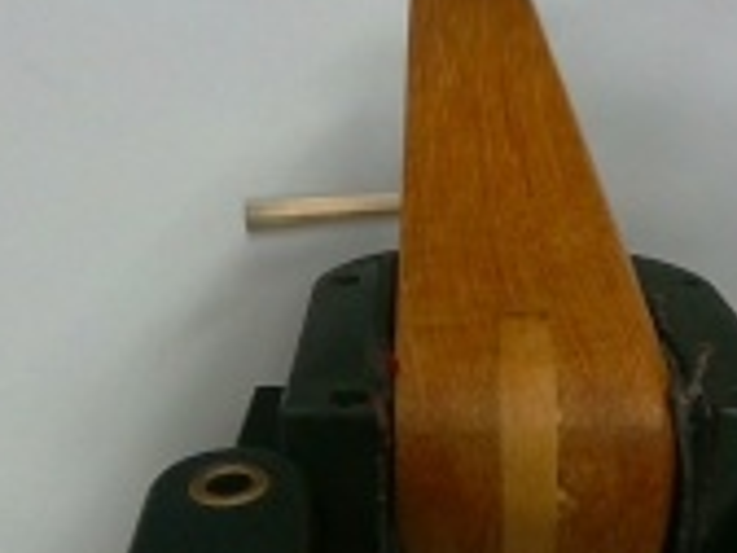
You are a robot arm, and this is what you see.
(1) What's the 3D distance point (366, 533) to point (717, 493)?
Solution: 2.8 cm.
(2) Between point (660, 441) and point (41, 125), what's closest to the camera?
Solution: Point (660, 441).
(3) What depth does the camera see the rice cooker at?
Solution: Not visible.
